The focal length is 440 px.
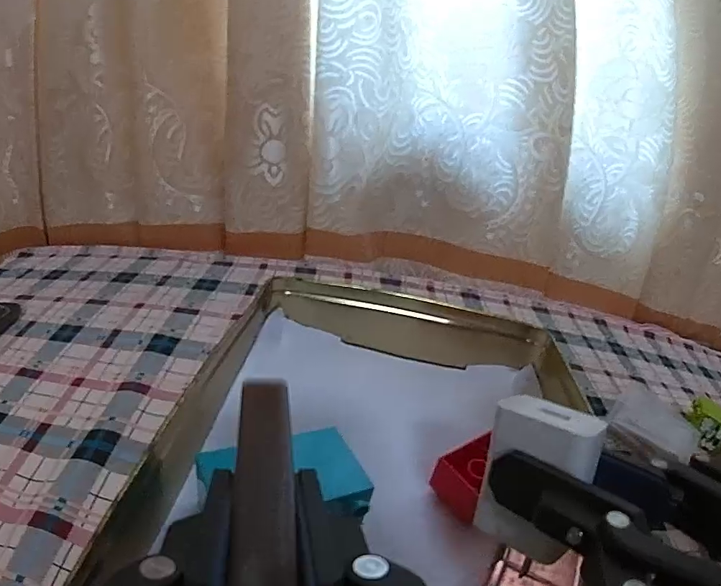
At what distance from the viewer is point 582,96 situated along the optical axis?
38.8 centimetres

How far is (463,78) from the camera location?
401 mm

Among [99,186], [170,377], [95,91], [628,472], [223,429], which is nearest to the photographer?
[628,472]

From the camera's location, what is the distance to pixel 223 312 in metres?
0.34

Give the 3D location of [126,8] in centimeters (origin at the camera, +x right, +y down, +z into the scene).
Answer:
(-20.4, -30.0, 32.7)

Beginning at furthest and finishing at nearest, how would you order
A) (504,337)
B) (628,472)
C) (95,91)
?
1. (95,91)
2. (504,337)
3. (628,472)

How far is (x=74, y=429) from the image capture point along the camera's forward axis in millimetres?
194

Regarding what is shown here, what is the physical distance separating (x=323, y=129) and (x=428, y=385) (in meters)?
0.26

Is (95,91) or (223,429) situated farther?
(95,91)

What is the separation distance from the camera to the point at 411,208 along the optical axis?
471mm

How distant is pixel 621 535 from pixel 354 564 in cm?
6.5

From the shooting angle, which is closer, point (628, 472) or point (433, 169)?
point (628, 472)

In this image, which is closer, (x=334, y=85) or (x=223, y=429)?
(x=223, y=429)

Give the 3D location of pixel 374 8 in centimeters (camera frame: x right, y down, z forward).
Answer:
(2.9, -26.5, 34.9)

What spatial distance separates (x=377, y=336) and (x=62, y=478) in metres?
0.22

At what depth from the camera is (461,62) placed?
15.45 inches

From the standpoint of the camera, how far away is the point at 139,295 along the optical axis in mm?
347

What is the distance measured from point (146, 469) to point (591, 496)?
14.4 centimetres

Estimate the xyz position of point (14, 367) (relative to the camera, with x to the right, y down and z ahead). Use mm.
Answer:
(-235, 42, 230)

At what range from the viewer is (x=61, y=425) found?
0.20 metres

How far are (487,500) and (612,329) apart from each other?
0.41m

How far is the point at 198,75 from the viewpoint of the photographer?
1.225 feet

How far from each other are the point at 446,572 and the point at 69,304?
0.35 meters
